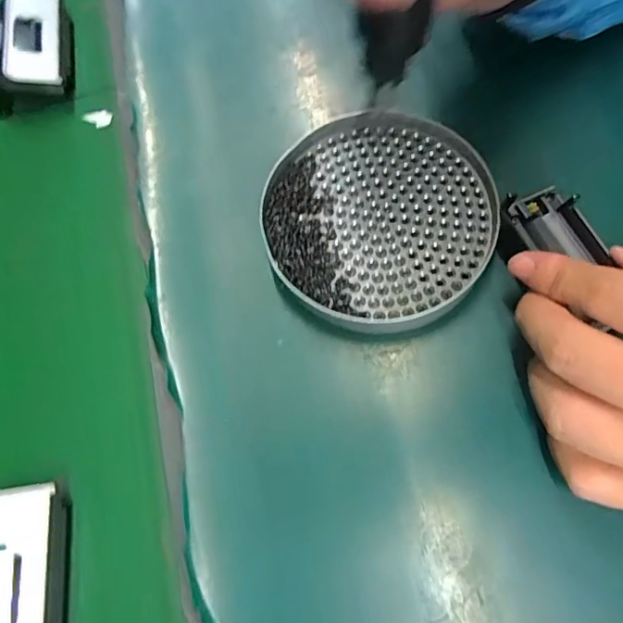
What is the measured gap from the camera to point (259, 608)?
8.69 inches

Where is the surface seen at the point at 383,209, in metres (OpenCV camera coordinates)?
(0.039, -0.053, 0.258)

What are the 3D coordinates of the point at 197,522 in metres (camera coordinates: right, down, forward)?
(-0.044, 0.085, 0.232)

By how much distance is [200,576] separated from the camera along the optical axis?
226 millimetres

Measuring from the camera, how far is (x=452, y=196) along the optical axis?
10.01 inches

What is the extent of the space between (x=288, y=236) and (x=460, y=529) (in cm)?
15.2

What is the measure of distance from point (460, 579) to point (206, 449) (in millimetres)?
119

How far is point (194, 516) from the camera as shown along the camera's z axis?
0.233 meters

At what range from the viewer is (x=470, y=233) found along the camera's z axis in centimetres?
24.7

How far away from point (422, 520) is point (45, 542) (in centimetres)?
15.6

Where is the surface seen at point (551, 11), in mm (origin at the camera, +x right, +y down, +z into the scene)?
(126, -158, 244)

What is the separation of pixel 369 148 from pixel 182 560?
0.685 ft

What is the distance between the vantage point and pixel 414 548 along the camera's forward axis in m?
0.221

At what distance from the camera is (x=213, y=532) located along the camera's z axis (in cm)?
23.0

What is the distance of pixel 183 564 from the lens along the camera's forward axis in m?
0.229

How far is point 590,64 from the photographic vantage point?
0.296 m

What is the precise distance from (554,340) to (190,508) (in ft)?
0.539

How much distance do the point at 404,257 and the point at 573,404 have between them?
101 millimetres
